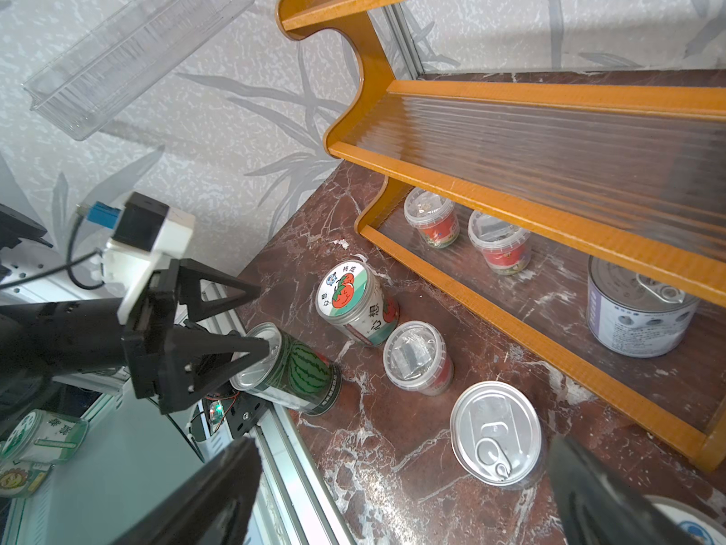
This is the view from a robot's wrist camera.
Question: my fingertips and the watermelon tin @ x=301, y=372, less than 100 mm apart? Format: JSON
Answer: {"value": false}

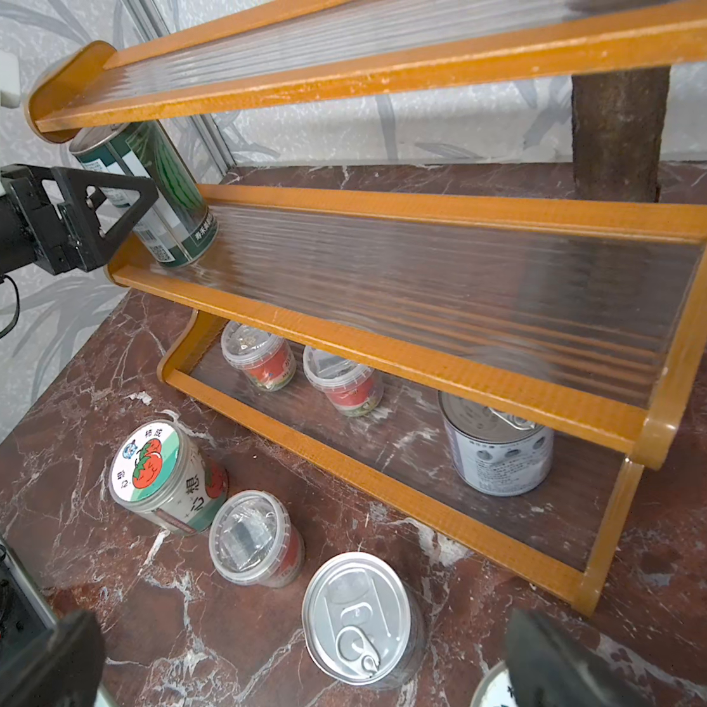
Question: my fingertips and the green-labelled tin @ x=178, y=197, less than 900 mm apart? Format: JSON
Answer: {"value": true}

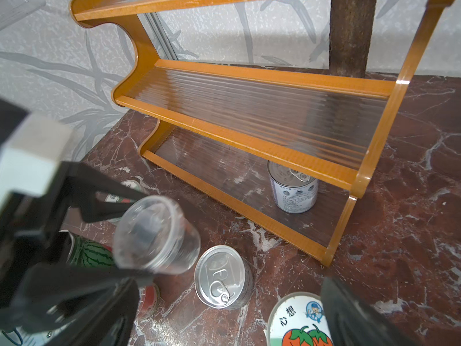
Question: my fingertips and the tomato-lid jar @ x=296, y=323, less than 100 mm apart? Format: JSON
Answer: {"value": false}

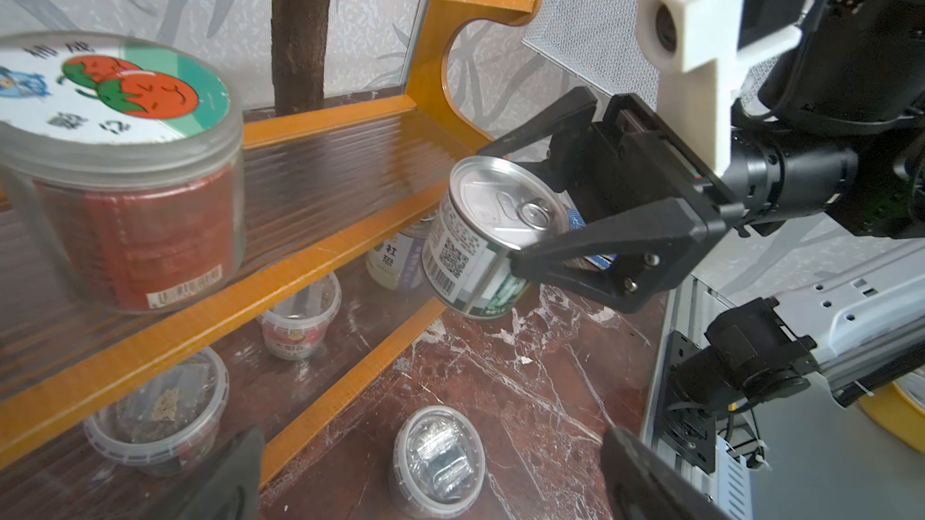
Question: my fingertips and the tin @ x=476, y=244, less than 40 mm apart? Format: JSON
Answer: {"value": false}

